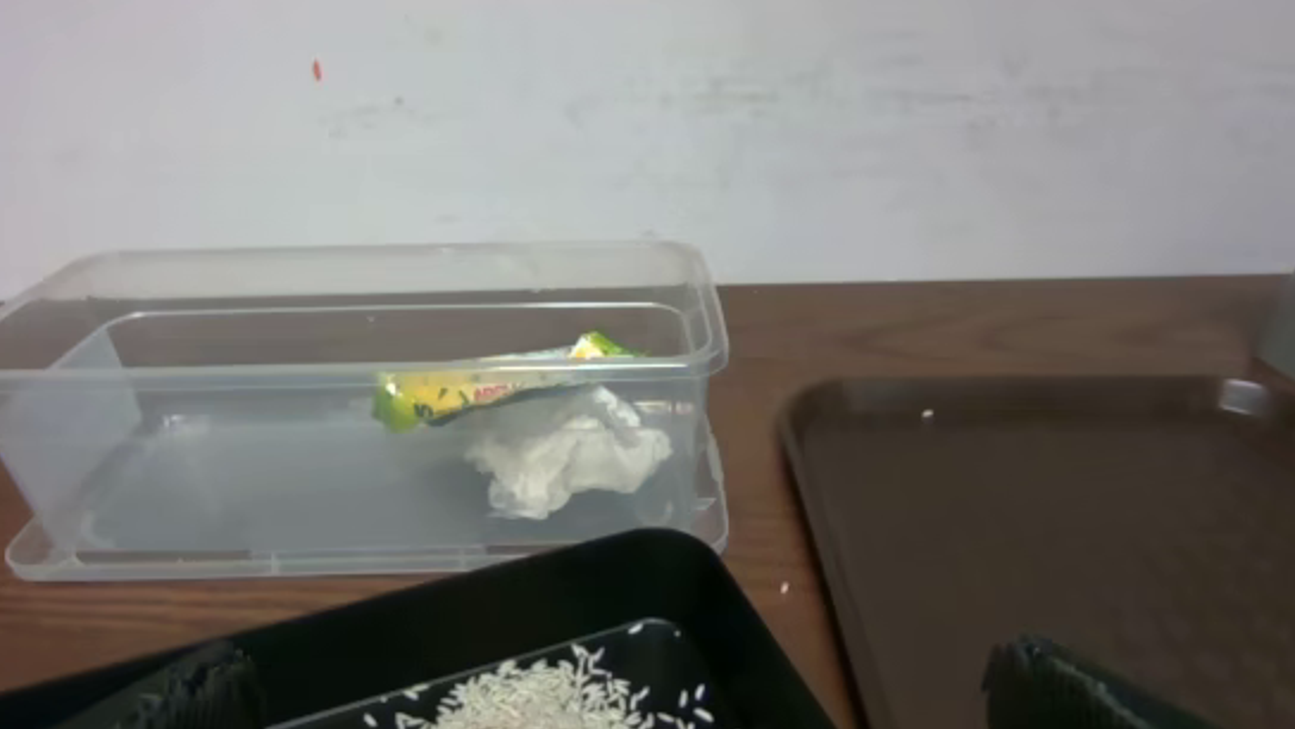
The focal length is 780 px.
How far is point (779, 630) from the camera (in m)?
0.313
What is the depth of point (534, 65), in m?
0.520
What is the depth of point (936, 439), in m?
0.420
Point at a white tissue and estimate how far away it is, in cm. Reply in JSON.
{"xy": [558, 444], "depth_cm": 33.7}
